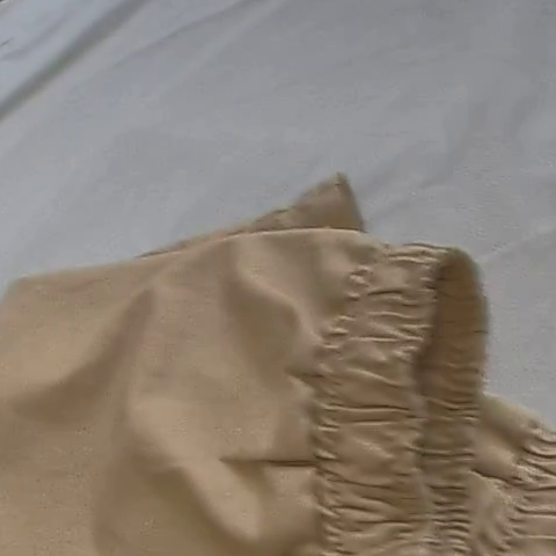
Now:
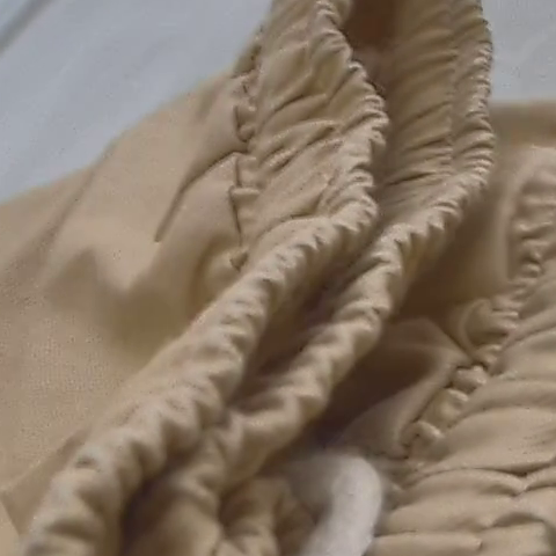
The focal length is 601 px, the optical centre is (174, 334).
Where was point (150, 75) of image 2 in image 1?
[171, 185]
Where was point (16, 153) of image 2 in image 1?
[42, 221]
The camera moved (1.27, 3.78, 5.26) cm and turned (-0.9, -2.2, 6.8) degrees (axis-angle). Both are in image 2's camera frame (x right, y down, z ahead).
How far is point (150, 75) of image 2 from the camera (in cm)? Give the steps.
Same point in image 1: (171, 185)
Lens distortion: too large to triangulate
Estimated depth ≈ 28.3 cm
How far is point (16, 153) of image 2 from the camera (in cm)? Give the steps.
Same point in image 1: (42, 221)
Lens distortion: too large to triangulate
Estimated depth ≈ 35.8 cm
